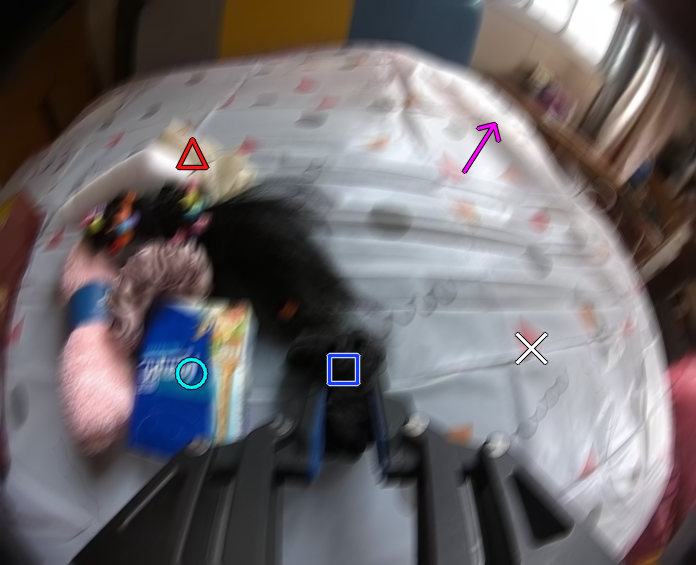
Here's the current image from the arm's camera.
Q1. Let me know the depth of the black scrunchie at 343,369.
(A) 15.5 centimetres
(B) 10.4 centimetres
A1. B

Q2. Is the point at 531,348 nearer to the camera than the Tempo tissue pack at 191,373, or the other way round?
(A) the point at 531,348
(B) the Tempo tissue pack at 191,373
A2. B

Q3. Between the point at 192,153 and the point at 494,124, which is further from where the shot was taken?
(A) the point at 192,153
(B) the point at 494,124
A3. B

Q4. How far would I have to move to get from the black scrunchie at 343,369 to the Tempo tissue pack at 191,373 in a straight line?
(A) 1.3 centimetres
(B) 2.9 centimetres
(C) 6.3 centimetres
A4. C

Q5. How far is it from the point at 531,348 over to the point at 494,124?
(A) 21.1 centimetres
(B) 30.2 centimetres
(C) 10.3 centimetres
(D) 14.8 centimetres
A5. B

